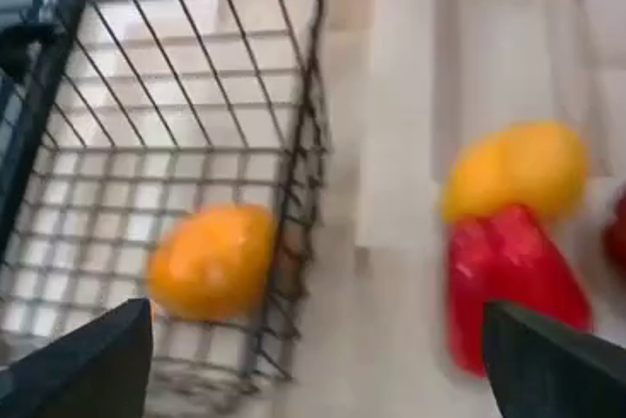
**Question:** Q: lateral offset of the orange fruit near (208,261) from the end effector's fingertips.
**Answer:** left: 4.4 cm

**Question:** Quick check: fingertips to the orange fruit near (208,261), along the approach axis, how far?
**Answer:** 18.0 cm

